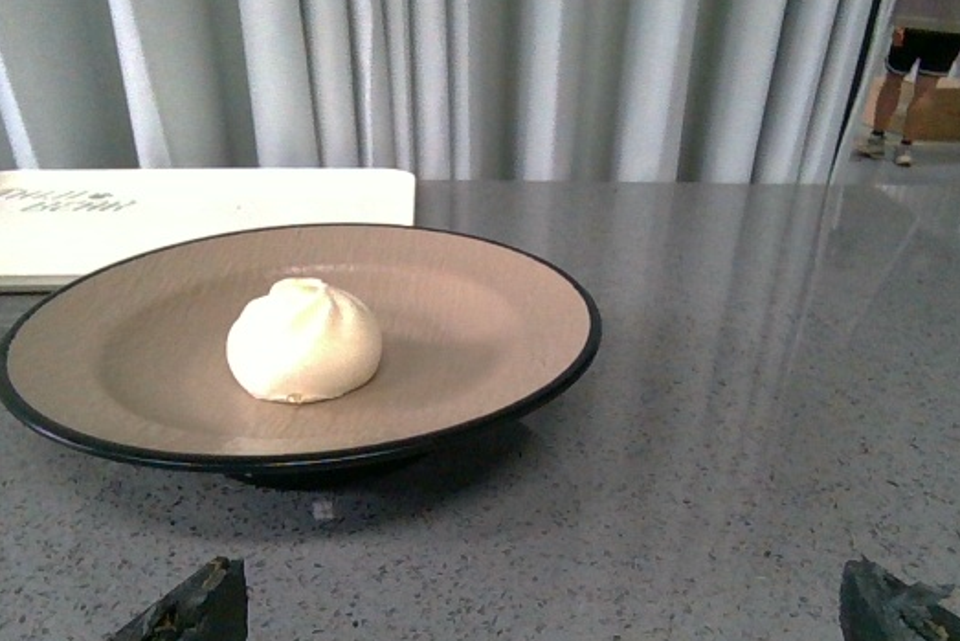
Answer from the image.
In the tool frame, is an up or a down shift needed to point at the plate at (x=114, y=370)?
down
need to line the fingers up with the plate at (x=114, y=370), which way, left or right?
left
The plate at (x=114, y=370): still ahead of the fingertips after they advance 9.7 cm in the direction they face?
yep
